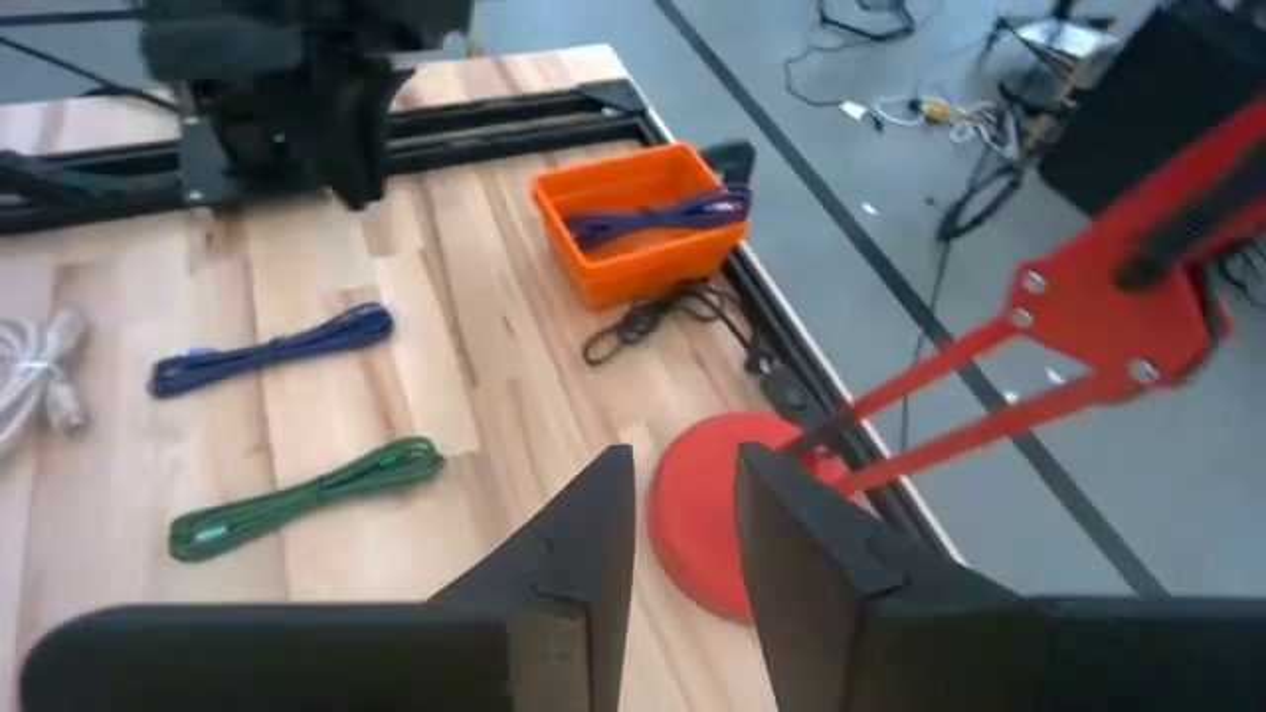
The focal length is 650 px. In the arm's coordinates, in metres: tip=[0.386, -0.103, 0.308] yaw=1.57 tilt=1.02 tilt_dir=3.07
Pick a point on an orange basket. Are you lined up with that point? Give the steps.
Orange basket: pixel (647, 260)
Where the gripper would land if lowered vertically: below the picture
Gap right in the picture: about 0.033 m
Gap up in the picture: about 0.313 m
Picture right, in the arm's axes = (cos(yaw), sin(yaw)) = (cos(1.57), sin(1.57)) = (0.001, 1.000)
Picture up, in the arm's axes = (-sin(yaw), cos(yaw)) = (-1.000, 0.001)
Move = gap right * picture right + gap up * picture up = 0.033 * (0.001, 1.000) + 0.313 * (-1.000, 0.001) = (-0.313, 0.033) m
Goal = tip + move = (0.386, -0.103) + (-0.313, 0.033) = (0.073, -0.070) m
Length of the move = sqrt((-0.313)^2 + 0.033^2) = 0.315 m
Lined up (within 0.02 m)? 0.315 >= 0.02, so no
